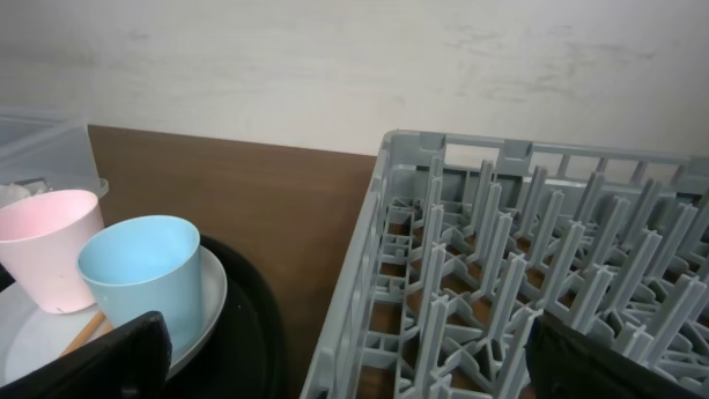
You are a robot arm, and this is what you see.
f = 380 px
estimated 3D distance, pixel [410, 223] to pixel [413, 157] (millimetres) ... 77
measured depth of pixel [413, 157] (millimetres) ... 441
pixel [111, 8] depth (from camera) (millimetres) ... 611
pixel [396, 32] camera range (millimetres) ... 540
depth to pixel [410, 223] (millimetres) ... 442
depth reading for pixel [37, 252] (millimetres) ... 264
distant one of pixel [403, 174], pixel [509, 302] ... pixel [403, 174]
